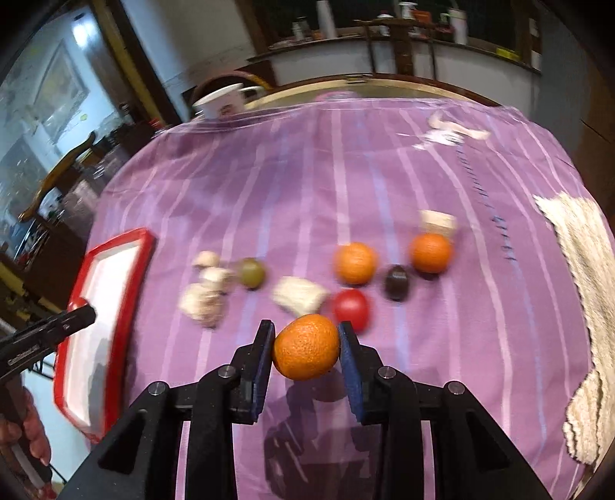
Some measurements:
Operator: If I'm looking through this camera, how far away is point (488, 165)?
1: 111 mm 2: 459 mm 3: 226 mm
Robot: 3
Operator: Is the distance from the camera to point (307, 105) greater than the distance to point (318, 346)?
1: Yes 2: No
Robot: 1
Operator: Which lies at a shorter distance from the camera: point (300, 199) or point (245, 175)?
1: point (300, 199) 2: point (245, 175)
Robot: 1
Operator: How far is point (326, 140) located from point (488, 165)?
1: 239 mm 2: 123 mm
Robot: 1
Operator: What's the depth of point (326, 140) in this frame?
1: 58 mm 2: 101 mm 3: 178 mm 4: 314 mm
Robot: 4
Operator: distance camera point (134, 243)
1: 300 mm 2: 455 mm
Robot: 1
Operator: Work out how far point (318, 346) is from point (300, 199).
1: 187 mm 2: 104 mm
Robot: 1
